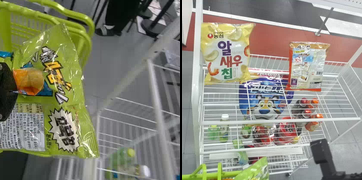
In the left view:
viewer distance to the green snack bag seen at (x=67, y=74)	7.6 inches.
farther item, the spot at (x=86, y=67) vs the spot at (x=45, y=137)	The spot at (x=86, y=67).
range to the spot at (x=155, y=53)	14.1 inches.
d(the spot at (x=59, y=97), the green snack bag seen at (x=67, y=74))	1.2 inches.
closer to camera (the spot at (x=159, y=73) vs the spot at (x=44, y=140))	The spot at (x=44, y=140).
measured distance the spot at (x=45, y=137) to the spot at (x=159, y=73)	80.1 inches.
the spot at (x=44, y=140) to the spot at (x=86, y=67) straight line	57.4 inches.
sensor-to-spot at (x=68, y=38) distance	8.1 inches.
